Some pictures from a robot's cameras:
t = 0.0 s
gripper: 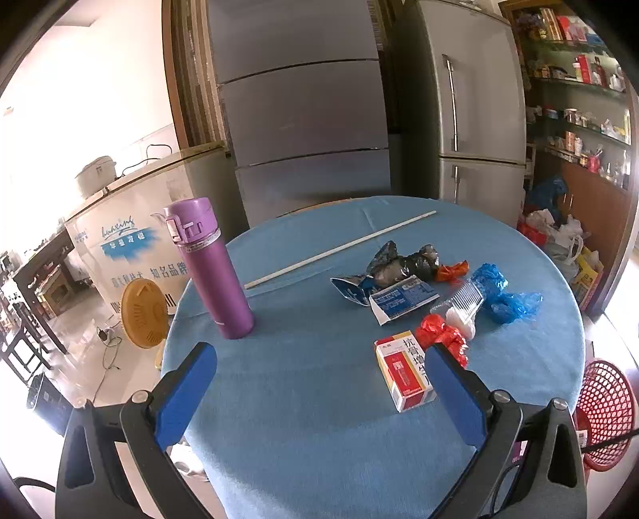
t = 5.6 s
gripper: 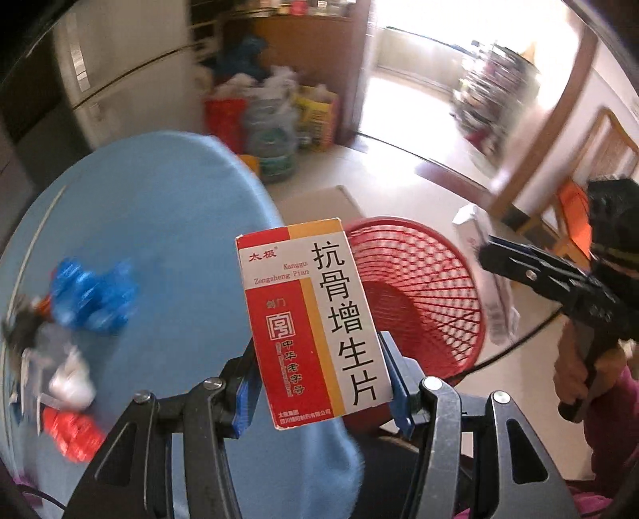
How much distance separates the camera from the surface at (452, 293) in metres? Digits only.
0.330

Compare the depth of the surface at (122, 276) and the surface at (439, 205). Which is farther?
surface at (439, 205)

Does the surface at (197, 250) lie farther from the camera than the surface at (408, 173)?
No.

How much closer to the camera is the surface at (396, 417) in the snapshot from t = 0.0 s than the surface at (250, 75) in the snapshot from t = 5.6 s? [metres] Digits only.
0.727

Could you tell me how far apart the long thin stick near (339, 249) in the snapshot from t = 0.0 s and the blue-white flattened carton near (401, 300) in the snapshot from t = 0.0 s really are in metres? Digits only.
0.238

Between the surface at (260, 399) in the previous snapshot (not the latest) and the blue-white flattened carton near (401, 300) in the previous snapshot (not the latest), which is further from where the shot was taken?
blue-white flattened carton near (401, 300) in the previous snapshot (not the latest)

